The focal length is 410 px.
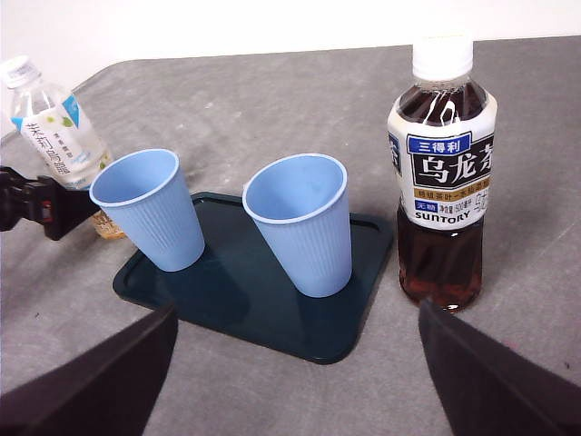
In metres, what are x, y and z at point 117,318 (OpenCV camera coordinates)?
(-0.178, 0.100, 0.405)

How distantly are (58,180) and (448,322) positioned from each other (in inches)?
17.70

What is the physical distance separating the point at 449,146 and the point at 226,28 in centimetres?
70.7

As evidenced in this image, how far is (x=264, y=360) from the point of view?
13.22 inches

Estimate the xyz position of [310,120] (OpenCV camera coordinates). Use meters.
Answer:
(0.018, -0.141, 0.596)

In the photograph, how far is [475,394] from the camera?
90 millimetres

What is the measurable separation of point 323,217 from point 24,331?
0.346 m

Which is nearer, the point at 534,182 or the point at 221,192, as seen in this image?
the point at 534,182

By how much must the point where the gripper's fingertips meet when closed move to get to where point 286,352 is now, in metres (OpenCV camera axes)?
(-0.010, 0.081, 0.210)

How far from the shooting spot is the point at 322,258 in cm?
32.1

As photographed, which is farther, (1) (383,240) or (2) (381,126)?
(2) (381,126)

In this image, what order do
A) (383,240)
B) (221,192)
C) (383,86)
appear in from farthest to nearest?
(383,86) > (221,192) > (383,240)

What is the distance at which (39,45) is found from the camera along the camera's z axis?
97.7 cm

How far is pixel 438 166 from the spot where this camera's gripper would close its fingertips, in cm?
14.5

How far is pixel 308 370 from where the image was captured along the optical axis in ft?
1.055

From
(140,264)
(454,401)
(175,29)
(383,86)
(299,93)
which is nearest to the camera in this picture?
(454,401)

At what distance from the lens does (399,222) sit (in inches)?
11.80

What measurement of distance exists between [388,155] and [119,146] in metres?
0.442

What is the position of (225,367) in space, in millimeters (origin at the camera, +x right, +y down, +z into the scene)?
(-60, 125, 340)

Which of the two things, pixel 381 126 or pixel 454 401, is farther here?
pixel 381 126

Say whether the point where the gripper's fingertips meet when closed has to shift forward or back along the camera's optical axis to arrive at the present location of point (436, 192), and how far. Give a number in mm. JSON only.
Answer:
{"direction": "forward", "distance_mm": 122}

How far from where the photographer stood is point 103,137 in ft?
2.328

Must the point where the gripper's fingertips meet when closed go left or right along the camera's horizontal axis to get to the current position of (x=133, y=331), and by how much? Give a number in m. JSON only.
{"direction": "left", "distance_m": 0.041}

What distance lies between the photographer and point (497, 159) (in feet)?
1.453

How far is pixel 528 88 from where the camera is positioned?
52.2 centimetres

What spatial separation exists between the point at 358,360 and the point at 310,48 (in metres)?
0.624

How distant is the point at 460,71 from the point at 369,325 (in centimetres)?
20.8
